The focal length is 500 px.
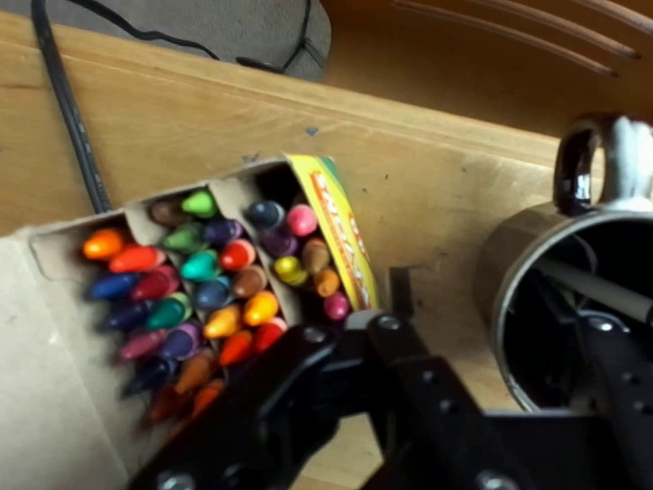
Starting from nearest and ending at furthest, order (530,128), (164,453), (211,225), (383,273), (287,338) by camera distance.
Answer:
(164,453) < (287,338) < (211,225) < (383,273) < (530,128)

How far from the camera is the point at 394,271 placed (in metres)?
0.215

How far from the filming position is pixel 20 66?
0.246 metres

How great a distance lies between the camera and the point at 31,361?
12.6 centimetres

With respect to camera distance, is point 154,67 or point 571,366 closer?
point 571,366

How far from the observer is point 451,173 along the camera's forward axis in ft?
0.739

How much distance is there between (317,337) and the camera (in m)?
0.117

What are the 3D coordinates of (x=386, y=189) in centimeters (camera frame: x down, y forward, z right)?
(-2.6, 23.1, 2.8)

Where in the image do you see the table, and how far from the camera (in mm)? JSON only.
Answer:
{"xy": [423, 197], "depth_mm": 229}

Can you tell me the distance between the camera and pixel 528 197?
0.222 metres

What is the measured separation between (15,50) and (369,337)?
228 millimetres

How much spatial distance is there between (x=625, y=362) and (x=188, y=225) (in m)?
0.113

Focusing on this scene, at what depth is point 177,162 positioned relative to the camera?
24.3cm

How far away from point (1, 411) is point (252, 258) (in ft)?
0.221

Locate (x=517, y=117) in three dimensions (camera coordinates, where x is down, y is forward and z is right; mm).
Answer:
(-138, 523, 207)

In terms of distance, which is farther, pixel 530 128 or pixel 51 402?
pixel 530 128

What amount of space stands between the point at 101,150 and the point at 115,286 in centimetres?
13.2

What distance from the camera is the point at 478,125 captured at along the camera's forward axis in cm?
22.4
